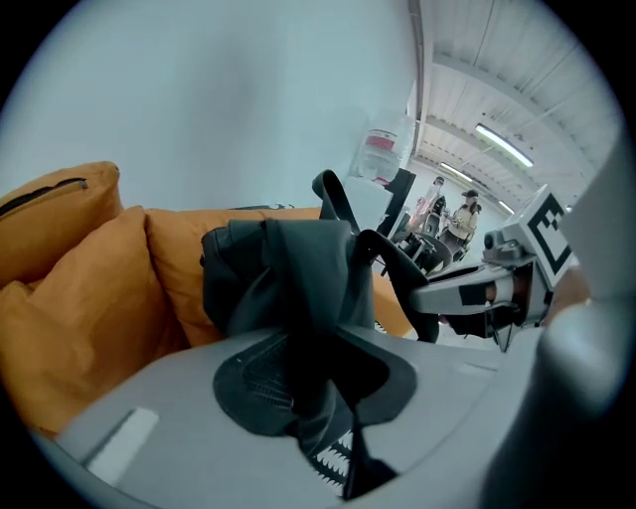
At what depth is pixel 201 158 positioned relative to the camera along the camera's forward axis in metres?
0.268

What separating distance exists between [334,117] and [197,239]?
74.6 cm

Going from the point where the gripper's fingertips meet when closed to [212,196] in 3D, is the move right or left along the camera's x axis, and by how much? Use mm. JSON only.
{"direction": "left", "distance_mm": 284}

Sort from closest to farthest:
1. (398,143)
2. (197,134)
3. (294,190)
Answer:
(197,134) → (294,190) → (398,143)

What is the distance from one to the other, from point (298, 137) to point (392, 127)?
62.8 centimetres

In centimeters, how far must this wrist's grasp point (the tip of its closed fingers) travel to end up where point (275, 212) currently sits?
32.5

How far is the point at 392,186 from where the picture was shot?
1030 millimetres

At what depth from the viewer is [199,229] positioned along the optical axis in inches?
7.99

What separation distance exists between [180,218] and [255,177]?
11.87 inches

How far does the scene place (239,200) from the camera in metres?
0.422

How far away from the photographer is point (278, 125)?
0.383 meters

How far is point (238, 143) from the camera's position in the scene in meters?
0.322

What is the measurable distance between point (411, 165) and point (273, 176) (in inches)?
226.78

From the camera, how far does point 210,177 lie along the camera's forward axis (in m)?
0.312

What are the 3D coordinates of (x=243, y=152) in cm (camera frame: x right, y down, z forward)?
(-19.9, -28.0, 35.1)

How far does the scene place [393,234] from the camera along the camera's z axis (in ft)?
4.098

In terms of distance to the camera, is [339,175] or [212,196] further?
[339,175]

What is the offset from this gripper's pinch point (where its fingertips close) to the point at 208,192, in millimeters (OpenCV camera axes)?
(-287, -211, 218)

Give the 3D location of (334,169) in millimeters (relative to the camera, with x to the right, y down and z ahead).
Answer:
(108, -466, 774)

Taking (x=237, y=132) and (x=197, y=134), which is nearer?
(x=197, y=134)

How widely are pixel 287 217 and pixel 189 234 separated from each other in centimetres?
24.6

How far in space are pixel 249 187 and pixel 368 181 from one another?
71.5 cm

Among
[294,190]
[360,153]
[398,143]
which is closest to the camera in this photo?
[294,190]

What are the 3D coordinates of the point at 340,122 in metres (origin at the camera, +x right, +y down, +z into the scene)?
(0.125, -0.641, 0.597)

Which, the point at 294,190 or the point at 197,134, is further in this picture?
the point at 294,190

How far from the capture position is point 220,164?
315 millimetres
